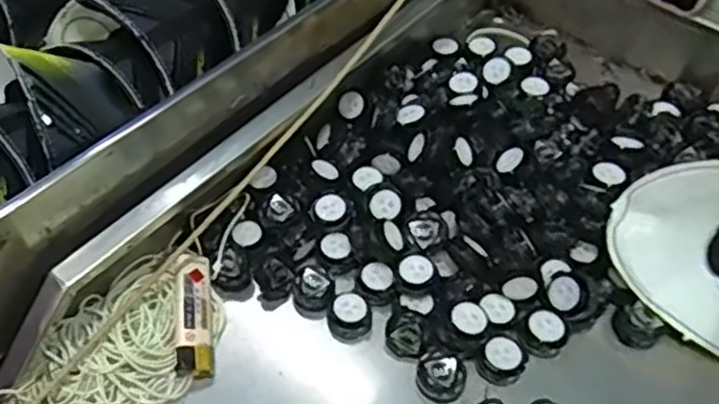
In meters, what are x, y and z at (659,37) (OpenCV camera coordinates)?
(0.225, -0.127, 0.586)

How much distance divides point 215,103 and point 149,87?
4.4 centimetres

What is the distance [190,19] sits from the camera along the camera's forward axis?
0.45 m

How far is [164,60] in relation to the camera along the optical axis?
440 millimetres

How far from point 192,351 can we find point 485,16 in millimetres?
386

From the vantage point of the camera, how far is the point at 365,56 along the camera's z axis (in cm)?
49.2

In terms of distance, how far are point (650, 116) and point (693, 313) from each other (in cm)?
15.6

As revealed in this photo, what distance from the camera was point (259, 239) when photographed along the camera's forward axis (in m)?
0.47

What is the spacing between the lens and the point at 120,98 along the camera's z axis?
0.42m

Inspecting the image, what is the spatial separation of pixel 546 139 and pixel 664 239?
104 millimetres

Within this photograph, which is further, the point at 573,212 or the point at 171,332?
the point at 573,212

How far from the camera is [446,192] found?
47.5 cm

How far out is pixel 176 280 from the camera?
43.9 centimetres

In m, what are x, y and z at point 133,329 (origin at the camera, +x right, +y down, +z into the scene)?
(-0.140, 0.079, 0.416)

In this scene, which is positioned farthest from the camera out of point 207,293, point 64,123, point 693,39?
point 693,39

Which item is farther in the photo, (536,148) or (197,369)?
(536,148)

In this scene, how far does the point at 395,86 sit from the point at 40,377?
32.4 cm

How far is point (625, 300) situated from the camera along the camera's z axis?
1.485ft

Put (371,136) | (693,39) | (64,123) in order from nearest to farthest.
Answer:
(64,123) → (371,136) → (693,39)

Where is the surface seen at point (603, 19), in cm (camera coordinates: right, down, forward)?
(19.1, -14.8, 60.6)

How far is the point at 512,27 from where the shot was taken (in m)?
0.62

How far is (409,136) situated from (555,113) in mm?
113

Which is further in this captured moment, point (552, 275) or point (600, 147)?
point (600, 147)
